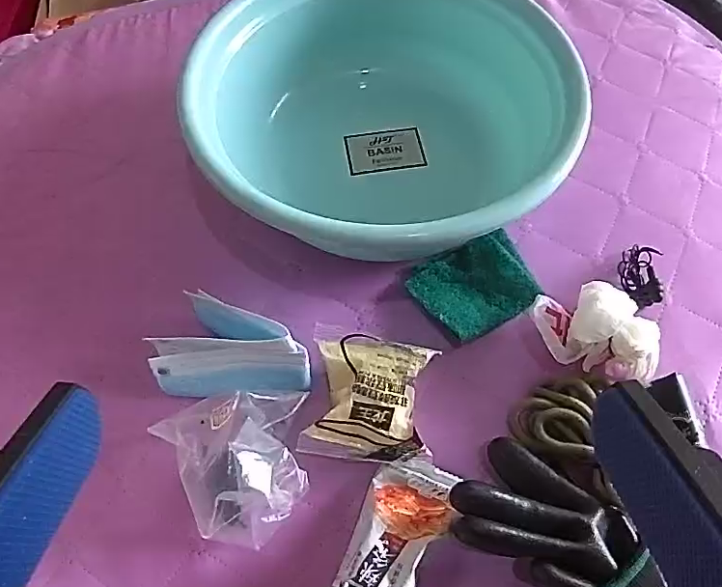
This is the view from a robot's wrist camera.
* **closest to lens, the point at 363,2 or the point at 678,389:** the point at 678,389
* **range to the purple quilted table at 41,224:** 41.6 cm
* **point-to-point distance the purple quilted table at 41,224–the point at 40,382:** 13.1 cm
